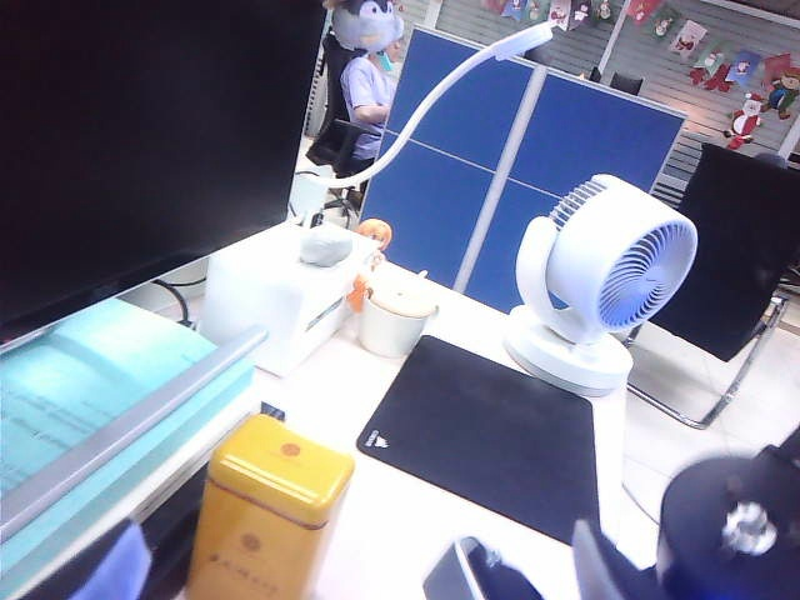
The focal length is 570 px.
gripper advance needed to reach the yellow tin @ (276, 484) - 18.6 cm
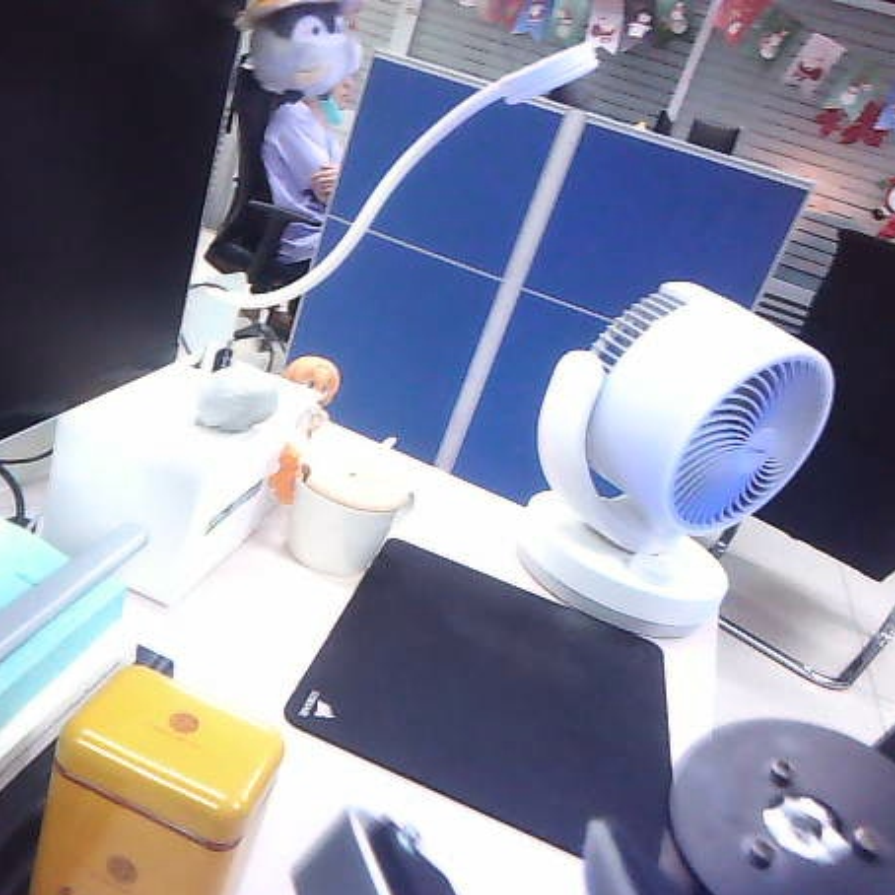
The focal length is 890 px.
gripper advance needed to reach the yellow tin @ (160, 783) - 18.3 cm
